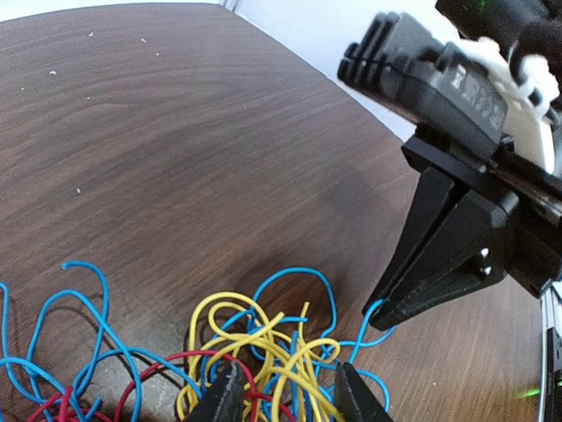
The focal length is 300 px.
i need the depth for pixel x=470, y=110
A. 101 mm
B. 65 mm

B

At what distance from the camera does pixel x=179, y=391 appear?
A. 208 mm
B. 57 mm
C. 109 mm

C

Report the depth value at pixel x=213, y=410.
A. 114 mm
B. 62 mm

B

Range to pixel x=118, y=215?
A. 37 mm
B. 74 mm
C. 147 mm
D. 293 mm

C

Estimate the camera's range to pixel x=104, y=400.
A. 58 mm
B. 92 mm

B

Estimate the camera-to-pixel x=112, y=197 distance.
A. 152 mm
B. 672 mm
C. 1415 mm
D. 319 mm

A

